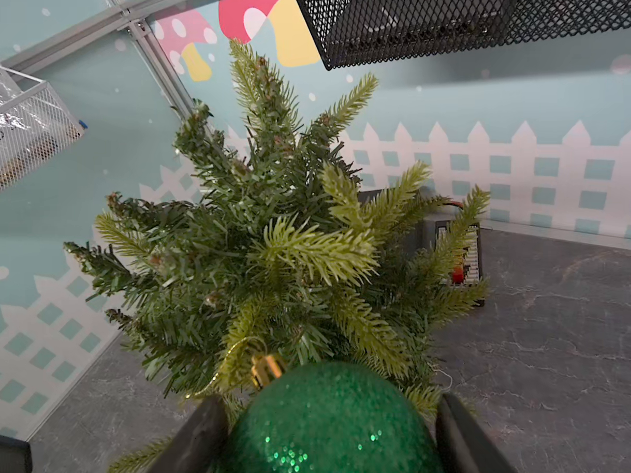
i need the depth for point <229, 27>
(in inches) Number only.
24.0

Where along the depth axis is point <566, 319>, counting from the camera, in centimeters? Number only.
42.1

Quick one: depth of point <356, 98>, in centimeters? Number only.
24.4

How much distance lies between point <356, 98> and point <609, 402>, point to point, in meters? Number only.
0.395

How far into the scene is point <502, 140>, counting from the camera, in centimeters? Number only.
49.1

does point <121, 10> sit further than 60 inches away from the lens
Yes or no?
No.

